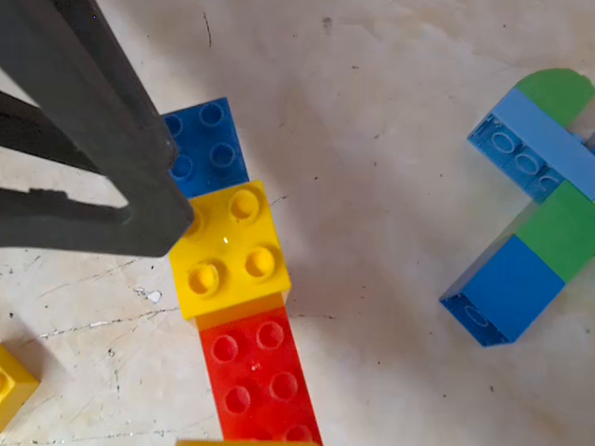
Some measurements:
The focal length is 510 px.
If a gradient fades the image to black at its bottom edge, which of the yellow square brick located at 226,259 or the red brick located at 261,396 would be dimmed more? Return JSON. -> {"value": "the red brick"}
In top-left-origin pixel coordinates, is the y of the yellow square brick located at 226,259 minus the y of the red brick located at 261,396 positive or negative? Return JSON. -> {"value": "negative"}
